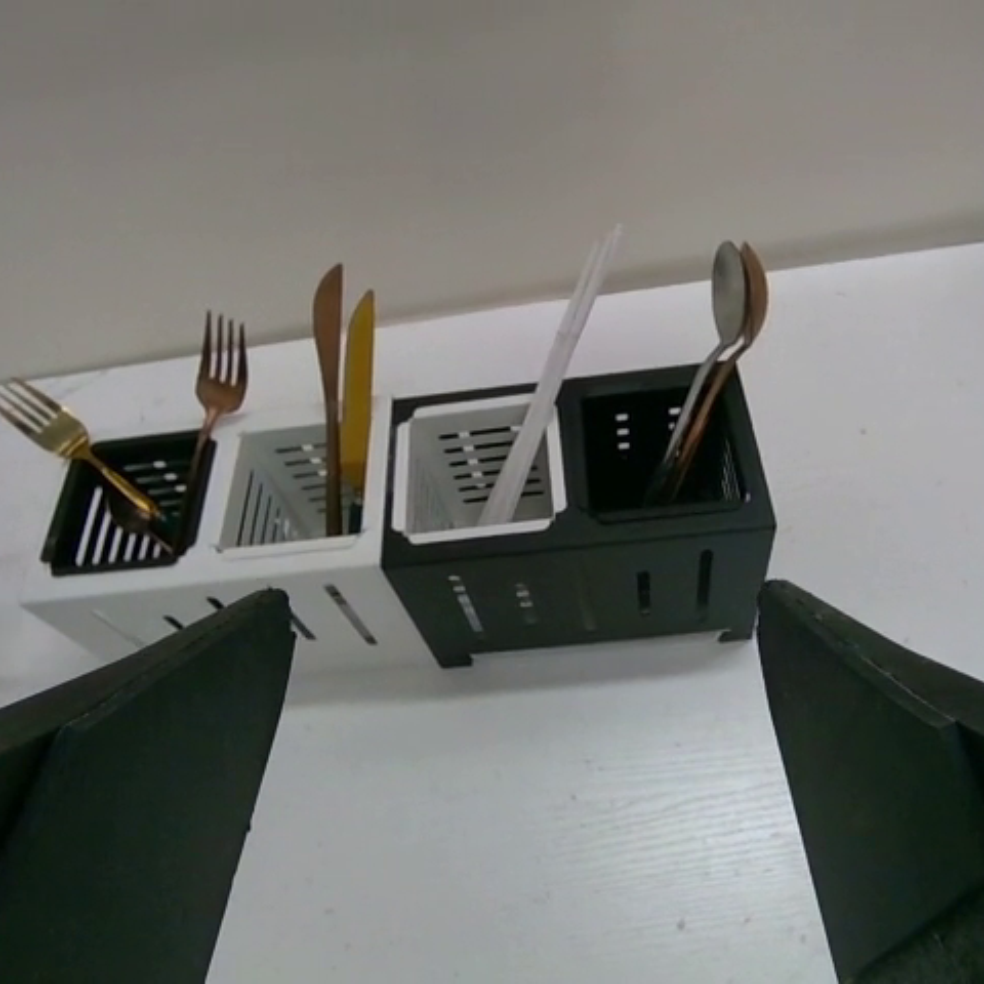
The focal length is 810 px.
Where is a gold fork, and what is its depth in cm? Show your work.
Location: (39, 419)
Edge pixels: (1, 388), (158, 506)
Span in the image = sqrt((158 - 1)^2 + (506 - 388)^2) = 196 px
True span ≈ 10.3 cm
Distance = focal length * true span / span in the image = 810 * 10.3 / 196 = 42.6 cm
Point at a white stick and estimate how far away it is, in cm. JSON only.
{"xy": [499, 507], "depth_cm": 43.8}
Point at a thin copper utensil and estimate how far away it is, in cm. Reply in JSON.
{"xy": [759, 292], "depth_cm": 39.0}
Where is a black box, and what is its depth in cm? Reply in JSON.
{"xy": [618, 568], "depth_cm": 39.6}
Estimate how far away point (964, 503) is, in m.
0.51
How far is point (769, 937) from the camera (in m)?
0.39
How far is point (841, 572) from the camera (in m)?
0.50
